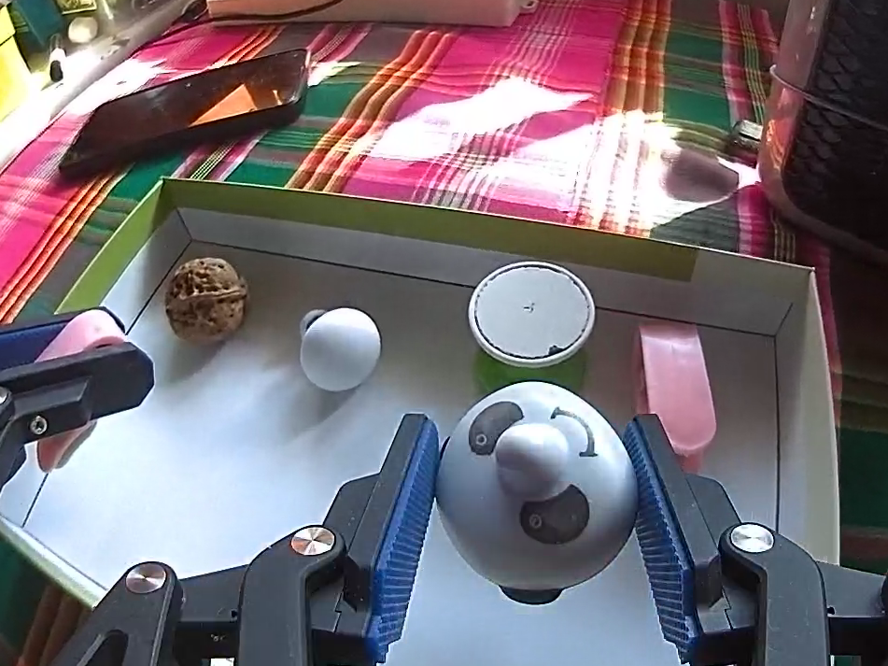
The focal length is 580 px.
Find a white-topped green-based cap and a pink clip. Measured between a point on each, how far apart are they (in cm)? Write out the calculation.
White-topped green-based cap: pixel (530, 315), depth ≈ 15.3 cm
Pink clip: pixel (675, 377), depth ≈ 15.0 cm
Difference across the image ≈ 4.3 cm
Depth difference = 15.3 − 15.0 = 0.3 cm
Straight-line distance = √(difference across the image² + depth difference²) = √(4.3² + 0.3²) = 4.3 cm
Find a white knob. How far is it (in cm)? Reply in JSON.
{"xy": [340, 347], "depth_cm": 16.1}
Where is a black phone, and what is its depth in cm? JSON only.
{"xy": [194, 109], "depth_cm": 27.3}
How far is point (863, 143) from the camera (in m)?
0.174
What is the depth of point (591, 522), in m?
0.098
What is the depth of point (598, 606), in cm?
13.2
